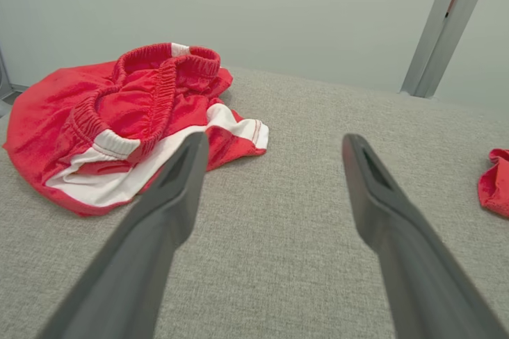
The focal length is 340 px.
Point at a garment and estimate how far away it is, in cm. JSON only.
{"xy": [71, 162], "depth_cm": 21.0}
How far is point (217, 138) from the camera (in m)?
0.255
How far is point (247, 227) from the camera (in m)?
0.222
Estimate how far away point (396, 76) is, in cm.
71.9
